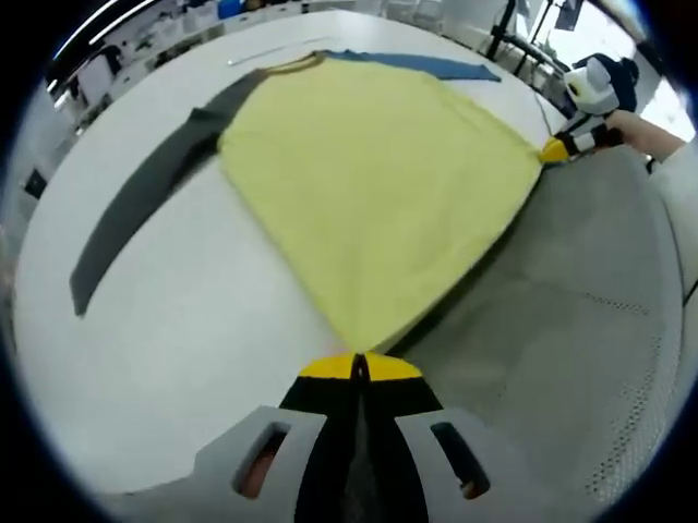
Please tell me the depth of the yellow garment at <371, 185> as seen from the camera. ~191 mm
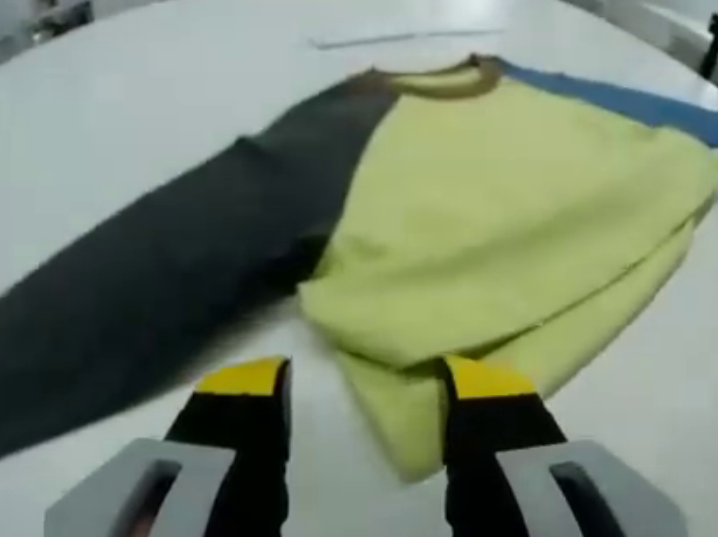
Please tell me the depth of the white table at <137, 90> as seen from the camera. ~306 mm
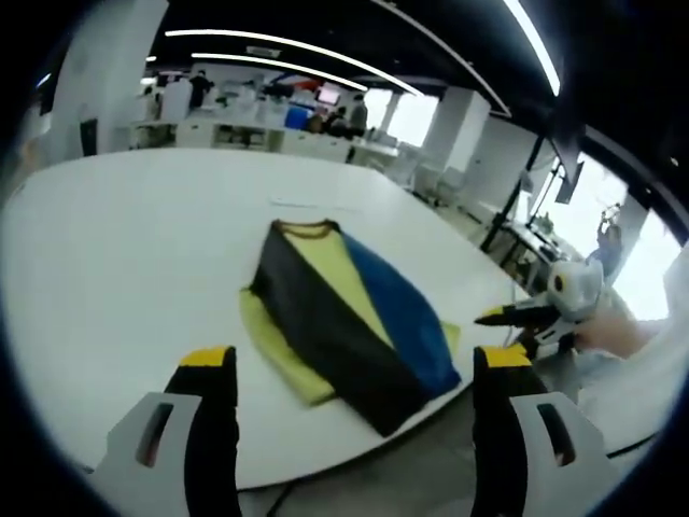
Please tell me the depth of the folded garment at <345, 317> as seen from the camera. ~319 mm
